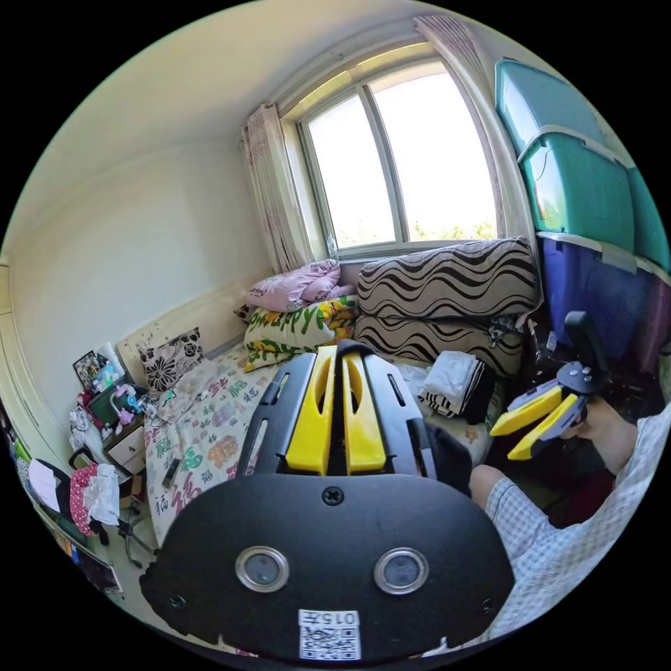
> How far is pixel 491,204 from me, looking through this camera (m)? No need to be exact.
About 0.94 m.
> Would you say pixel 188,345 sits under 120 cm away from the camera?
No.
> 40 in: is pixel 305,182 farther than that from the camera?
Yes.
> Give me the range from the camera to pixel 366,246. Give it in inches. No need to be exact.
About 73 in.
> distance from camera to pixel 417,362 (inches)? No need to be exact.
About 50 in.
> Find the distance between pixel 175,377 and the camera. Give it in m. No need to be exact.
About 1.62 m.
